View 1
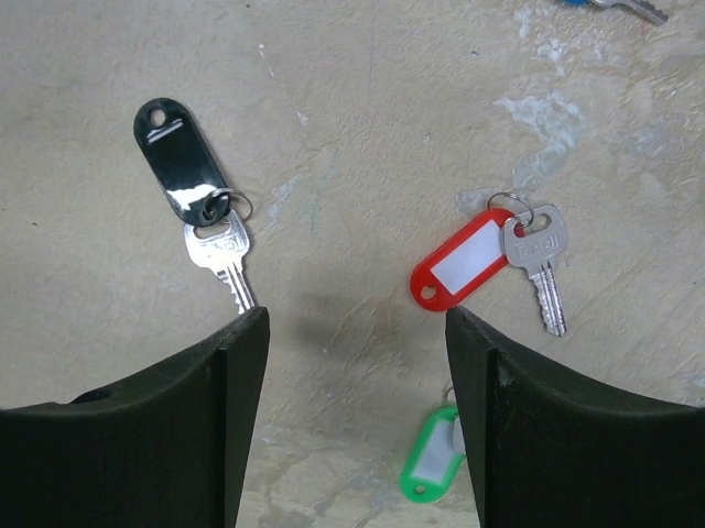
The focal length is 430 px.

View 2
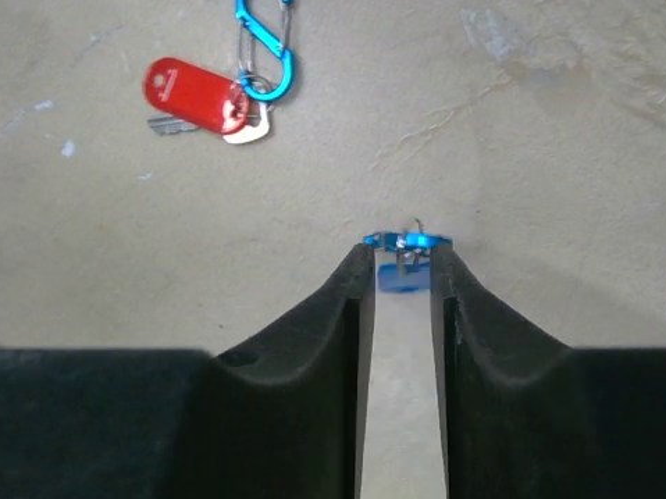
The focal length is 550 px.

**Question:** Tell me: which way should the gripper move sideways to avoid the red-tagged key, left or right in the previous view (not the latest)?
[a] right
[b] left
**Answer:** b

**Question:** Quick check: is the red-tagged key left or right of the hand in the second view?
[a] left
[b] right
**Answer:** a

